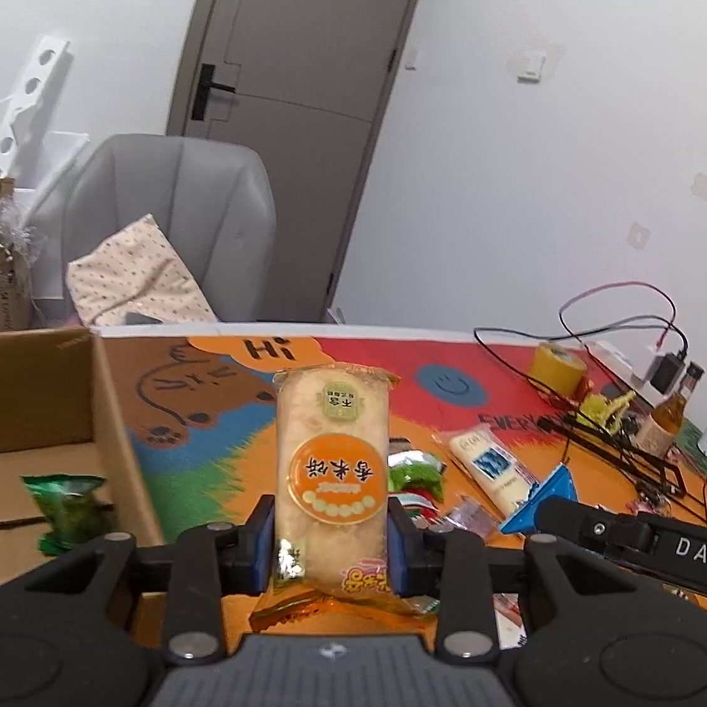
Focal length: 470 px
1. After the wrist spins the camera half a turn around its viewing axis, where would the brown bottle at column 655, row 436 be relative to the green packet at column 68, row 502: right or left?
left
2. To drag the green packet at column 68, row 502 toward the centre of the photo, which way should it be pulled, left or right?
right
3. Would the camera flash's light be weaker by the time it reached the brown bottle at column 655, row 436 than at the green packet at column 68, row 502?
yes
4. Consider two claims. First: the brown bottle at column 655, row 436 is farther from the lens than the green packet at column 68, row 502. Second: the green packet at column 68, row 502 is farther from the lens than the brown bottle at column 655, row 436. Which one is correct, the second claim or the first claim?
the first claim
